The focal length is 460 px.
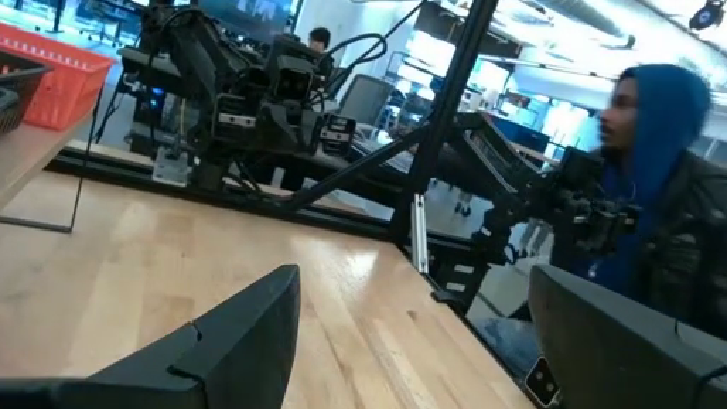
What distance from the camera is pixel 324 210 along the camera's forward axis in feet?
2.843

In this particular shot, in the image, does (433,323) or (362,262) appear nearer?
(433,323)

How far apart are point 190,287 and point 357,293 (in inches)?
8.81

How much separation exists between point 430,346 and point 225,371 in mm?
529

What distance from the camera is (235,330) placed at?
7.3cm

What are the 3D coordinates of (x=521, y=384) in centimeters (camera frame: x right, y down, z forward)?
(18.9, 21.5, 54.4)

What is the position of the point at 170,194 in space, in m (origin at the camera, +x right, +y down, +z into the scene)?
(-0.297, -0.015, 0.708)

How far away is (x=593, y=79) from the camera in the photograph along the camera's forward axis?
13.320ft

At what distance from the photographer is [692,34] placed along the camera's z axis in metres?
3.988

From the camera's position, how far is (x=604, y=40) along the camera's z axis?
4.173m

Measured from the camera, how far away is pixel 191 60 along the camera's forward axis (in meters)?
0.600

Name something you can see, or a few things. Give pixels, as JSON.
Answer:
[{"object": "blue hood", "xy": [669, 112]}]

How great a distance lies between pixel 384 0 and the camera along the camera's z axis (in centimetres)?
434.5

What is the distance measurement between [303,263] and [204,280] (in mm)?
165

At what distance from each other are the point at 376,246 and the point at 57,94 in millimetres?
544

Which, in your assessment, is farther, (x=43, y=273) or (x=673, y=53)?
(x=673, y=53)

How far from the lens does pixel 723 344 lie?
2.62 inches
